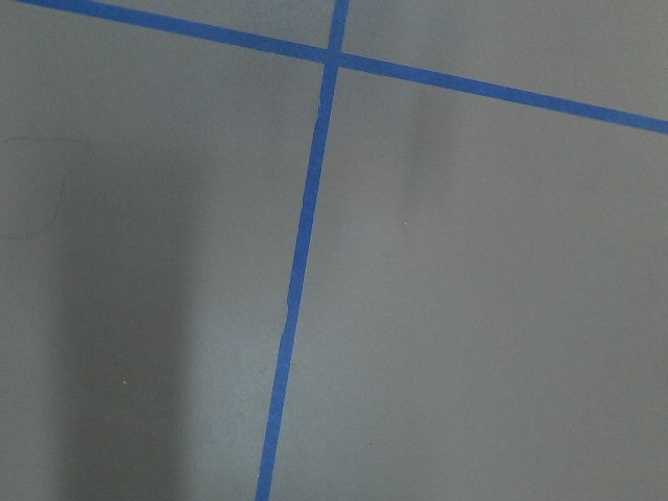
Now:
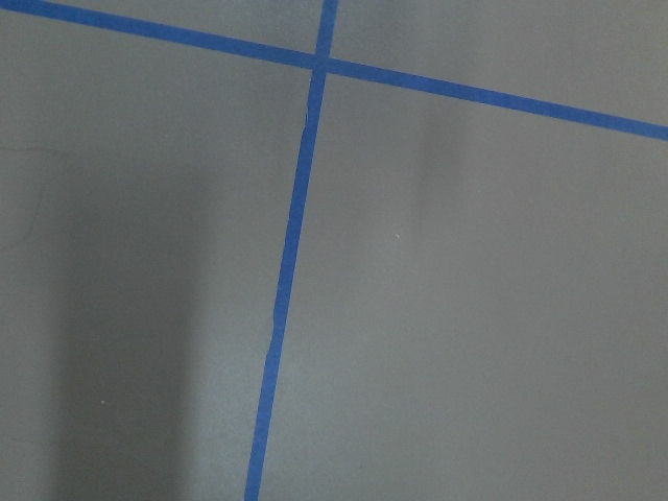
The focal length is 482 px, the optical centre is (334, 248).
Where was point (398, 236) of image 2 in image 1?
[405, 223]
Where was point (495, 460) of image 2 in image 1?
[497, 437]
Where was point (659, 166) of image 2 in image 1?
[652, 157]
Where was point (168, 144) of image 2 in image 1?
[186, 135]
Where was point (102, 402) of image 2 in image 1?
[124, 383]
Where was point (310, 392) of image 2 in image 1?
[322, 373]
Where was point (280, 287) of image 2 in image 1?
[293, 272]
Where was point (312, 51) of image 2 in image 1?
[325, 46]
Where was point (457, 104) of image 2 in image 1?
[462, 97]
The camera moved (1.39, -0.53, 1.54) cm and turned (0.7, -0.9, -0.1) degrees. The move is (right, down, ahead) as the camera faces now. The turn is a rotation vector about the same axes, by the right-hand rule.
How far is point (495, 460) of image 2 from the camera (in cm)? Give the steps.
Same point in image 1: (497, 437)
Lens distortion: small
With the camera's turn undone = (497, 437) rotated by (-0.7, 0.9, 0.1) degrees = (506, 445)
Parallax in y = 445 - 460 = -15 px
Pixels from centre = 445 - 248 = 197 px
Depth = (focal length * move down - pixels from centre * move ahead) / parallax = (482 * (-0.53) - 197 * 1.54) / (-15) = (-255.46 - 303.38) / (-15) = -558.84 / (-15) = 37.3 cm
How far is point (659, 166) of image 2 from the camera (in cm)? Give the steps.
Same point in image 1: (652, 157)
Lens distortion: small
With the camera's turn undone = (652, 157) rotated by (-0.7, 0.9, 0.1) degrees = (662, 163)
Parallax in x = 662 - 659 = 3 px, too small to triangulate
Estimated depth ≈ 35.8 cm
